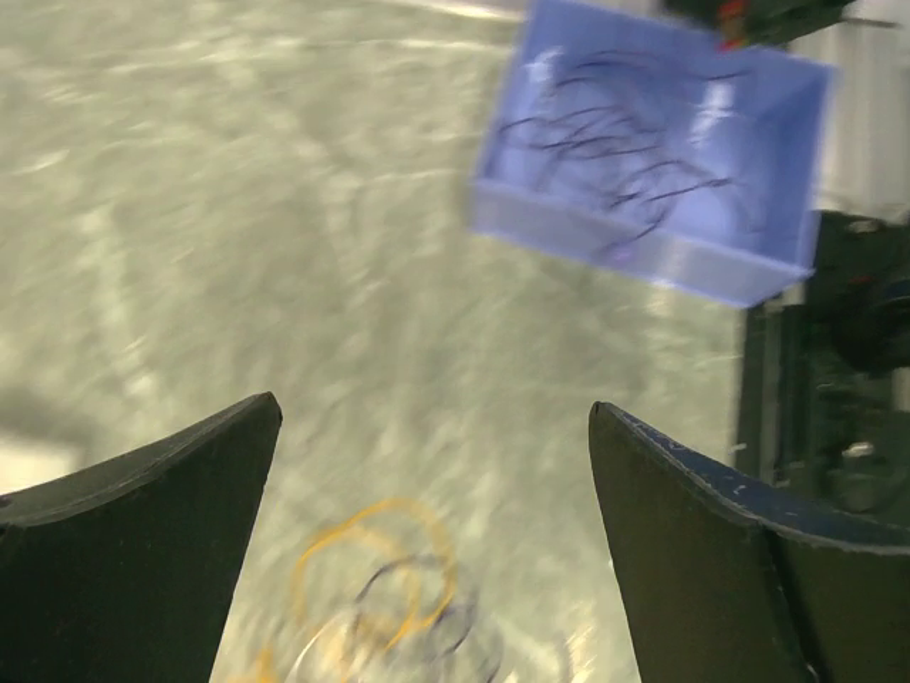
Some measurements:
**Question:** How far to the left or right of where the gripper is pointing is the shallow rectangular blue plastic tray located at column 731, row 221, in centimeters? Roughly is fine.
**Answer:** Right 22 cm

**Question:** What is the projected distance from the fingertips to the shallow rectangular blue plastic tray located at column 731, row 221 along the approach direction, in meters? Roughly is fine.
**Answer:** Roughly 0.28 m

